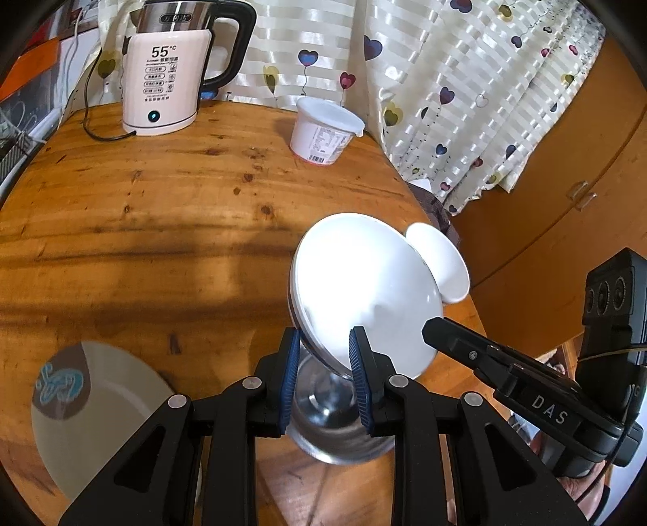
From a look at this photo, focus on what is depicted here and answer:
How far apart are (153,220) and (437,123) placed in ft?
2.807

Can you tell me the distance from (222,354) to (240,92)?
523 millimetres

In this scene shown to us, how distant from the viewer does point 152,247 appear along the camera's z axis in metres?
0.207

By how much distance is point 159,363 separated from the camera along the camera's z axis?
161mm

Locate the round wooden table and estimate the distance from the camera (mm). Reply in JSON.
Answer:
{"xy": [162, 227], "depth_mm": 223}

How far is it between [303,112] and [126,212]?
27.8 centimetres

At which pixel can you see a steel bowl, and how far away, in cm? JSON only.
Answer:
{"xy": [336, 433], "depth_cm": 18.0}

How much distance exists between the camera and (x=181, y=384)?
0.528ft

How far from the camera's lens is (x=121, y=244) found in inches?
7.58

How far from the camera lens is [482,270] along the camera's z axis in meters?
0.892

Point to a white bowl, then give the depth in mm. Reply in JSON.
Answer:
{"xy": [441, 259], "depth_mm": 315}

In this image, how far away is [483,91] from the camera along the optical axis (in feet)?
1.712

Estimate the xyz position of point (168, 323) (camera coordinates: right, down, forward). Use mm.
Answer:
(-132, 44, 181)

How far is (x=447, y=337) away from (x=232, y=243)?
0.714ft

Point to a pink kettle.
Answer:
(162,81)

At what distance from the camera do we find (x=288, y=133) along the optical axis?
42.3cm

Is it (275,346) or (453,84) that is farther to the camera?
(453,84)

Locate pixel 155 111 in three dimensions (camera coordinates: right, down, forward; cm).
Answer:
(-25.3, -24.3, 25.6)

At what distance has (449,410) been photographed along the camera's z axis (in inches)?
2.56

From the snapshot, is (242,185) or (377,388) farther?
(242,185)

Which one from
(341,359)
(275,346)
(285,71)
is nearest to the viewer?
(341,359)

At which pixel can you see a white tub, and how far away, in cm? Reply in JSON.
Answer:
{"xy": [324, 134], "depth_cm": 33.6}
